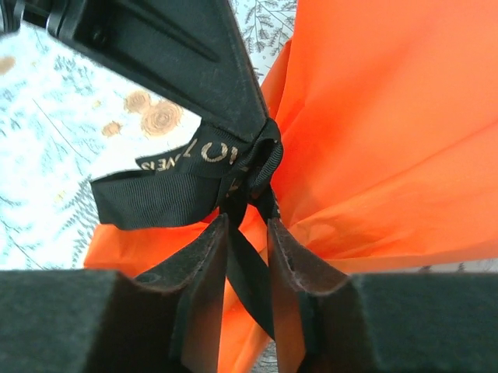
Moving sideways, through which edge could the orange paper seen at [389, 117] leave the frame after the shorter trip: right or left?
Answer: Right
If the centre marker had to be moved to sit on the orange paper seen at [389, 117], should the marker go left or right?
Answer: Right
